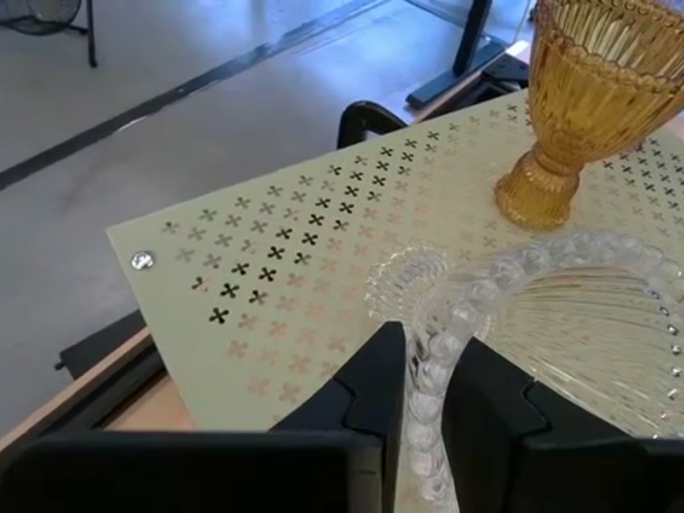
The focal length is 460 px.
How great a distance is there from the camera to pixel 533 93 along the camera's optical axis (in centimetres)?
18.5

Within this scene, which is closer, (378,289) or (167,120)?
(378,289)

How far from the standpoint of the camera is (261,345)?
16.8cm

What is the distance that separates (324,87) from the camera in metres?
1.95

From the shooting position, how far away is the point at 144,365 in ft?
0.92

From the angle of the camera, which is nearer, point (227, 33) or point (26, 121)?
point (26, 121)

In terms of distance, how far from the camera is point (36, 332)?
3.896ft

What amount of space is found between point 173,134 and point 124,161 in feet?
0.65

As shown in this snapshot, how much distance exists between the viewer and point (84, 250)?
1.35 metres

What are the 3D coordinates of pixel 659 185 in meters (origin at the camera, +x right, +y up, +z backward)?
(0.178, 0.040, -0.245)

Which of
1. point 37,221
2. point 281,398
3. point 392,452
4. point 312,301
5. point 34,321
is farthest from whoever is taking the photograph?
point 37,221

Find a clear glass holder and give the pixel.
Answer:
(562, 335)

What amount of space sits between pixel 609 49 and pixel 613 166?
0.334 ft

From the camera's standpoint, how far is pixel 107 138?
1.63 metres

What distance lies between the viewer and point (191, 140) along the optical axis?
5.485ft

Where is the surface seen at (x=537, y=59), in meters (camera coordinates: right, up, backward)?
(0.077, 0.077, -0.175)

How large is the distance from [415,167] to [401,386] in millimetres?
175

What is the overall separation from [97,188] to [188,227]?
148.8 centimetres
